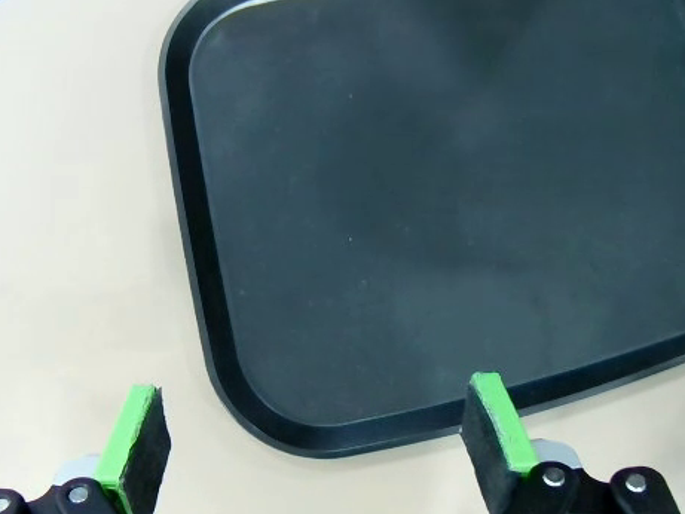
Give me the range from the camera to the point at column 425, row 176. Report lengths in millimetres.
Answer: ~276mm
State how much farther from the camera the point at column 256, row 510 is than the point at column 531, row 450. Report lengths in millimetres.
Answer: ~165mm
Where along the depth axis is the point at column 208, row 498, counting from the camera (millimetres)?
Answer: ~270mm
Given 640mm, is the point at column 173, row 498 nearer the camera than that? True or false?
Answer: true
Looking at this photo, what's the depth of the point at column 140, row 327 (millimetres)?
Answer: ~277mm
